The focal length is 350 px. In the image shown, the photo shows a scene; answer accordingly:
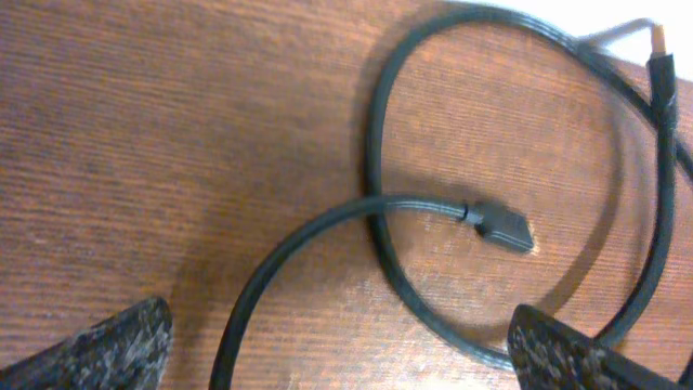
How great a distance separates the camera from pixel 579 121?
0.151m

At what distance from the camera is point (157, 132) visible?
0.343 ft

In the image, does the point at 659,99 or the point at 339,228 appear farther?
the point at 659,99

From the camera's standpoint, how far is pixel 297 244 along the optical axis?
0.111 metres

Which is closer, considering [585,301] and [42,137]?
[42,137]

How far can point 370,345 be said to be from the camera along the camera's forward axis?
117 millimetres

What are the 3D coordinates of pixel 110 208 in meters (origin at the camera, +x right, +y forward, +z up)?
(-0.067, 0.100, -0.004)

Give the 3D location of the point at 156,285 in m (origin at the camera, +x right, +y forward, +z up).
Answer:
(-0.055, 0.101, -0.026)

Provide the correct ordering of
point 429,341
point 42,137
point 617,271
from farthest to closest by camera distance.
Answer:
point 617,271, point 429,341, point 42,137

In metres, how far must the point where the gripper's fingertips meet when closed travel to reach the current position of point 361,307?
0.023

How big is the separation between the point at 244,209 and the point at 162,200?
23 mm

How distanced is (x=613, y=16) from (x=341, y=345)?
0.563 feet

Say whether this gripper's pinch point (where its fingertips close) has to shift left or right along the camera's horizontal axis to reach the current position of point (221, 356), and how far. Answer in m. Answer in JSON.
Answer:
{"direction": "left", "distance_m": 0.035}

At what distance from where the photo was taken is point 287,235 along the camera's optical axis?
11.3 cm

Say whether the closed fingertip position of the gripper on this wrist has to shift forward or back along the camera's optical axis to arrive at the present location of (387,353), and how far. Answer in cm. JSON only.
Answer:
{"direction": "forward", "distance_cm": 2.3}

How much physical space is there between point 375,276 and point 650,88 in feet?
0.529

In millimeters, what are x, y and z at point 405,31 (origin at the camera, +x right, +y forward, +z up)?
(22, 131, 61)

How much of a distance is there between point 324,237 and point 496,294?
0.228ft

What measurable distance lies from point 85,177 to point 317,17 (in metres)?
0.088

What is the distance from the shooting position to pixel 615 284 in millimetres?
148

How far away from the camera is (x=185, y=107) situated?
0.352 ft

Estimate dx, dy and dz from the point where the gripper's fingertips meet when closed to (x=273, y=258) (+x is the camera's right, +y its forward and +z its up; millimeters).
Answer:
(-22, 13, 14)

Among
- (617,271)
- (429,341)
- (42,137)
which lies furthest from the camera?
(617,271)

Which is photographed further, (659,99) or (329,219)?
(659,99)

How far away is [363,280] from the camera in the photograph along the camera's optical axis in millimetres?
118

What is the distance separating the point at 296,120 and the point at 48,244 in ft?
0.256

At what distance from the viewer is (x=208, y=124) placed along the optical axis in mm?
109
